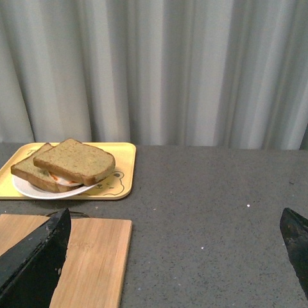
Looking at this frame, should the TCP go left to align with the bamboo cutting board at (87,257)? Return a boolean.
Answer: true
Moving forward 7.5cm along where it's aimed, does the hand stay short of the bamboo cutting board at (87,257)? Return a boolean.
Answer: true
